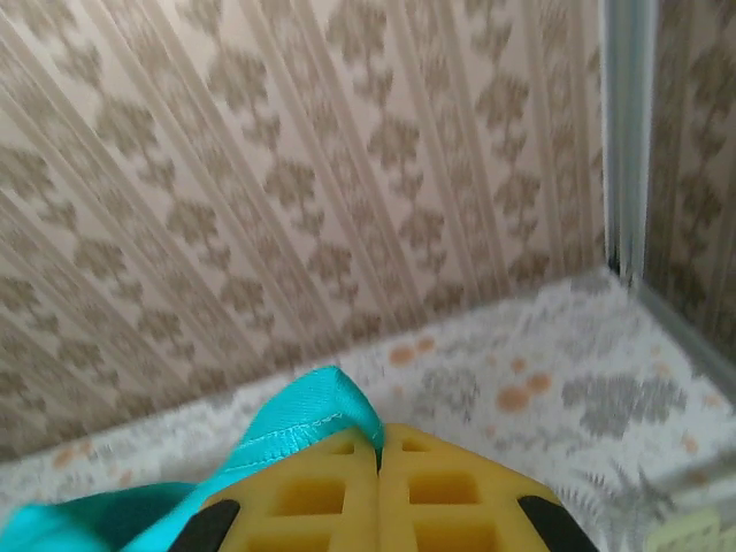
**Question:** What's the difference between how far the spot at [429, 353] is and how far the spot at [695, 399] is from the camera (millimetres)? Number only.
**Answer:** 177

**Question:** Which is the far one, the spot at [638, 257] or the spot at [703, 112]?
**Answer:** spot at [638, 257]

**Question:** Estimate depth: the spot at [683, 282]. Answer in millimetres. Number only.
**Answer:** 593

